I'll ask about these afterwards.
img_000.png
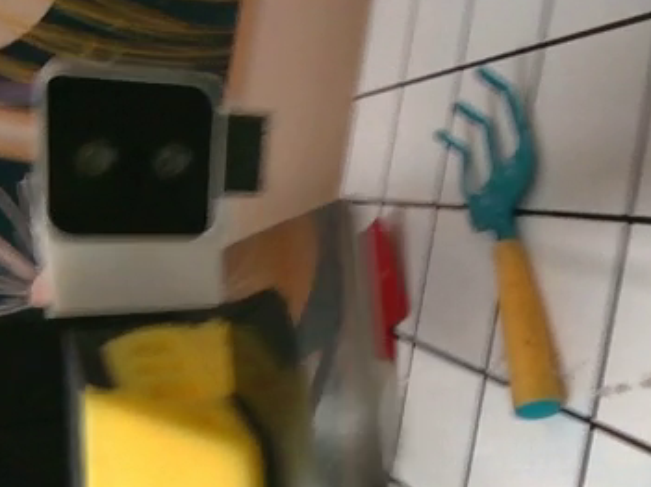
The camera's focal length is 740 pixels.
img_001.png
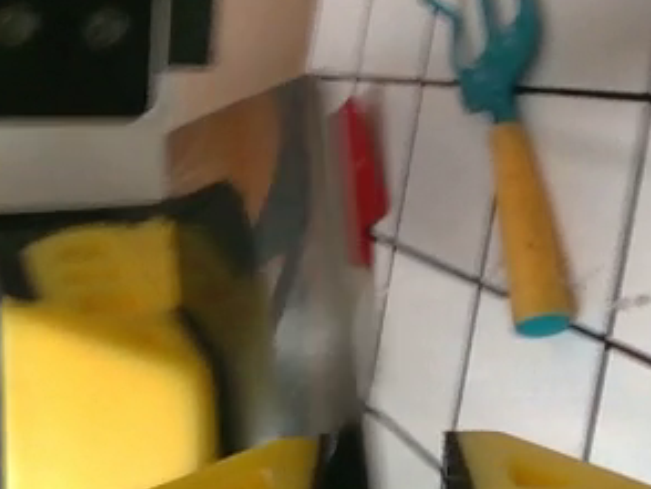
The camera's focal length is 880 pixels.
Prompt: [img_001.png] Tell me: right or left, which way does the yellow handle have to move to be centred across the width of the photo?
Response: Left

